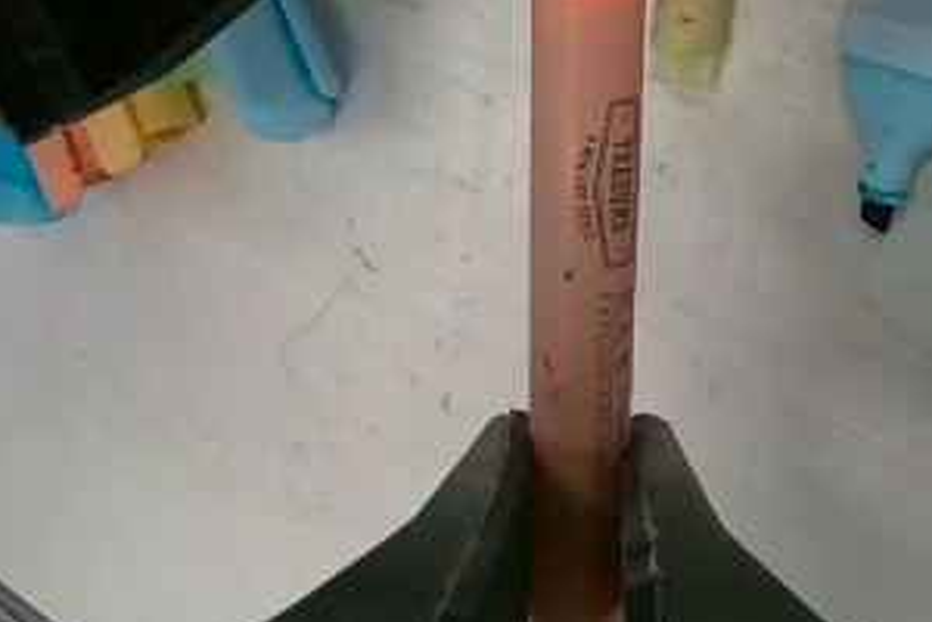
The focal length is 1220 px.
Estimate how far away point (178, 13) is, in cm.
17.1
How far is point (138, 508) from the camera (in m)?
0.317
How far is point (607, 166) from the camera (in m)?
0.121
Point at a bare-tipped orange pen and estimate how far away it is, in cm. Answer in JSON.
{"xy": [588, 10], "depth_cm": 11.4}
